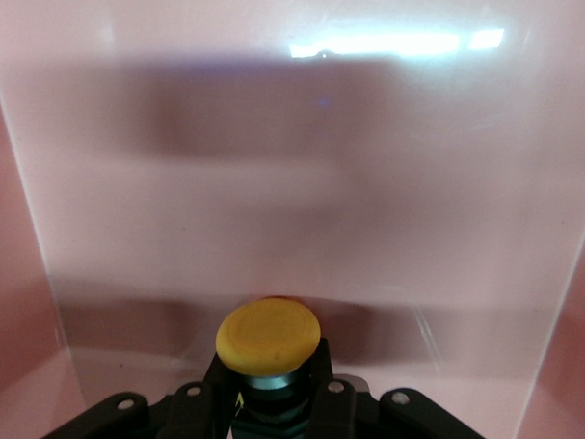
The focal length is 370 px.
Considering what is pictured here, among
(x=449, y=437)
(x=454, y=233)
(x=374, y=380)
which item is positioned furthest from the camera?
(x=374, y=380)

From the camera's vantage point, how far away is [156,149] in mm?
139

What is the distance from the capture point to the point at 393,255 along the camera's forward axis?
0.144 metres

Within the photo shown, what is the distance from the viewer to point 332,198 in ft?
0.453

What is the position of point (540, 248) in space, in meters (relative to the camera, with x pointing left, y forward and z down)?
(-0.092, 0.136, 0.011)

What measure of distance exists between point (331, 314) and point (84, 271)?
0.354 ft

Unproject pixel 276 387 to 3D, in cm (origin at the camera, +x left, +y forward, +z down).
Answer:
(0.6, 13.3, 6.0)

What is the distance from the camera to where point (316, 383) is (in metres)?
0.125

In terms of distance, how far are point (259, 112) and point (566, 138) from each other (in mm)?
103

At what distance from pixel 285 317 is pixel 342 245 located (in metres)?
0.037

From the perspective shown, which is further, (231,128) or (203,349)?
(203,349)

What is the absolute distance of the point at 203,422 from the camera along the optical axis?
0.099 m

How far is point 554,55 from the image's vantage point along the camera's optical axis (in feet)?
0.373

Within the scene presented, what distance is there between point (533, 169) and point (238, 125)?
10.4 cm

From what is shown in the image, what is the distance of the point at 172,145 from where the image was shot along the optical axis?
0.451 ft

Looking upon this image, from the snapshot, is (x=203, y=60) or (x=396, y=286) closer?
(x=203, y=60)

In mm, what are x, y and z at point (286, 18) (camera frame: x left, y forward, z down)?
(2, 118, -63)

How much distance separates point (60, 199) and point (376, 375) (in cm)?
15.3

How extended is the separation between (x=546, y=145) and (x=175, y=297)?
0.503 feet

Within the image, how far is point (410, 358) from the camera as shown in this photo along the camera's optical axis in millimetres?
161

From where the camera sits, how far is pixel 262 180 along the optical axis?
13.9cm

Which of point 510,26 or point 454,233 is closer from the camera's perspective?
point 510,26

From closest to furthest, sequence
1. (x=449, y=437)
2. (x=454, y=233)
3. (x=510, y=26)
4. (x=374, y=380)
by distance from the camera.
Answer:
1. (x=449, y=437)
2. (x=510, y=26)
3. (x=454, y=233)
4. (x=374, y=380)
